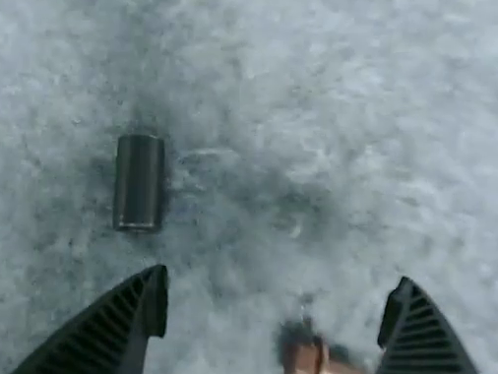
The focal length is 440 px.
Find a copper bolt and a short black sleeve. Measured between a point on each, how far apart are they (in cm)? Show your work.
Copper bolt: at (319, 370), depth ≈ 13.9 cm
Short black sleeve: at (139, 181), depth ≈ 15.6 cm
Difference in the image plane ≈ 8.4 cm
Depth difference = 15.6 - 13.9 = 1.7 cm
Distance = sqrt(difference in the image plane^2 + depth difference^2) = sqrt(8.4^2 + 1.7^2) = 8.6 cm
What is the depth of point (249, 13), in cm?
18.6
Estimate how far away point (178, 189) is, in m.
0.168
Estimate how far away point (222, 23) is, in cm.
18.5
